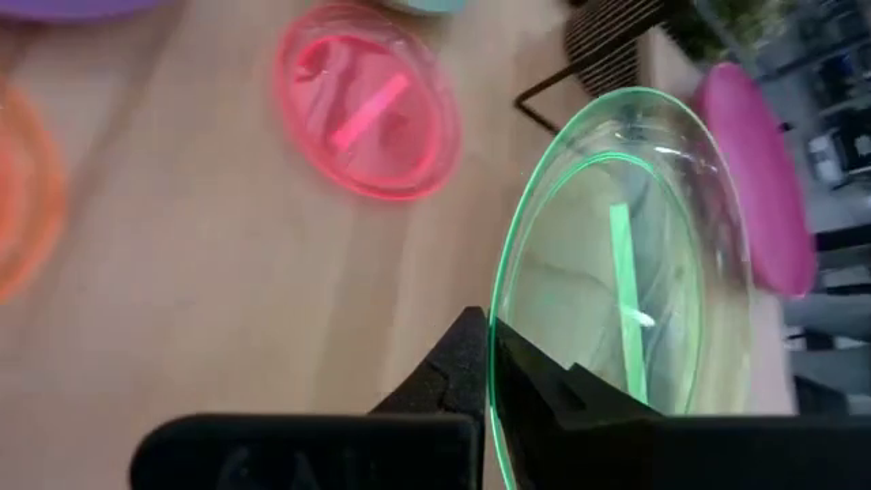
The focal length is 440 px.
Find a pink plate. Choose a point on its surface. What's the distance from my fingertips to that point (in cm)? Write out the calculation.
Where the fingertips would meet: at (482, 322), depth ≈ 10.9 cm
Pink plate: at (732, 109), depth ≈ 34.6 cm
Forward = object depth − fingertip depth = 34.6 − 10.9 = 23.7 cm
Right of the fingertips ≈ 22.1 cm
Down from the fingertips ≈ -12.7 cm
Total distance = √(forward² + right² + down²) = √(23.7² + 22.1² + (-12.7)²) = 34.8 cm
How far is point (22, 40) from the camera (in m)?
0.217
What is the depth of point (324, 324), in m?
0.279
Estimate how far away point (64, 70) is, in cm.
22.5
